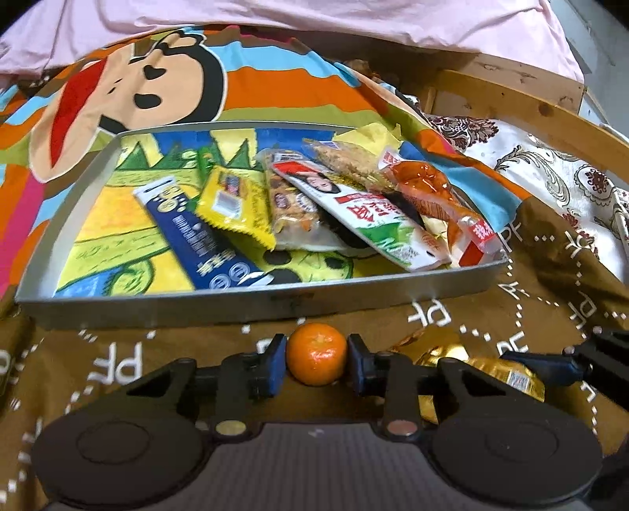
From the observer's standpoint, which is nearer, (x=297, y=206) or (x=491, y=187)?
(x=297, y=206)

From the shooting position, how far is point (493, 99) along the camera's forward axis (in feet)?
1.359

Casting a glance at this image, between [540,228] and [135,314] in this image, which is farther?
[540,228]

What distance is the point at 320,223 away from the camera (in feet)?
0.655

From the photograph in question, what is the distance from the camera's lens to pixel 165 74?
1.071 feet

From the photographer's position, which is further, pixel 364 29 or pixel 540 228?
pixel 364 29

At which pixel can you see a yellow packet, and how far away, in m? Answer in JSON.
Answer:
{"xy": [235, 204], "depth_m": 0.175}

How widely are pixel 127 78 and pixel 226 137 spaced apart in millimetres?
215

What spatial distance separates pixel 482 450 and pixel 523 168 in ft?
1.251

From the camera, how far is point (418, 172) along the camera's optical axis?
223 millimetres

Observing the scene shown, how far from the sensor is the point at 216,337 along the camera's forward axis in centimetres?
15.9

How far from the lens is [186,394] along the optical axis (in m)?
0.077

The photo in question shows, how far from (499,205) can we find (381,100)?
26.3cm

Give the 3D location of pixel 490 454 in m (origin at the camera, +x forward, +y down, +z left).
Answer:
(0.044, 0.038, -0.036)

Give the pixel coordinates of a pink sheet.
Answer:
[314,19]

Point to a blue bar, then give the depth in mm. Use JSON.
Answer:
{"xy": [200, 239], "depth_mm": 197}

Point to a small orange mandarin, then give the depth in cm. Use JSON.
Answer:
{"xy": [316, 352], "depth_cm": 13.5}

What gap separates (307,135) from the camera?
1.086 ft

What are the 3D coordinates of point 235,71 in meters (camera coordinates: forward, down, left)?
(0.362, -0.314, 0.127)

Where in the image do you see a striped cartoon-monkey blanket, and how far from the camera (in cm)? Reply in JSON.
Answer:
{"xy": [157, 82], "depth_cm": 31.9}

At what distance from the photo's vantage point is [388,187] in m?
0.233

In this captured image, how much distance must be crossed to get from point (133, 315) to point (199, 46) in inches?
18.94

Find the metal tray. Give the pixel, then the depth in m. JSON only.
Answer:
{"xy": [251, 300], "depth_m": 0.150}
